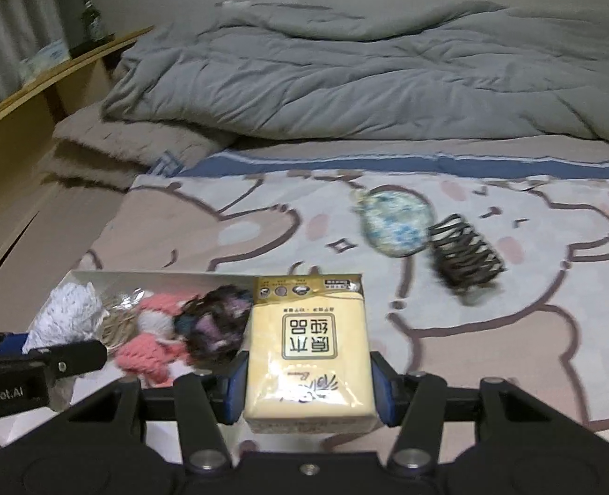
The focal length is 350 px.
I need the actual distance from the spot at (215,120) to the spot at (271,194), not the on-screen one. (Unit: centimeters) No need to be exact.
~26cm.
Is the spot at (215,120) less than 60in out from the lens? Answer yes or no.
Yes.
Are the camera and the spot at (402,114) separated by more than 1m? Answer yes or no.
No.
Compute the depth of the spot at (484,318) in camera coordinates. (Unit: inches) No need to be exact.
~13in.
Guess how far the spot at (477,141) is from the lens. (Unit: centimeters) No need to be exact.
~61cm.
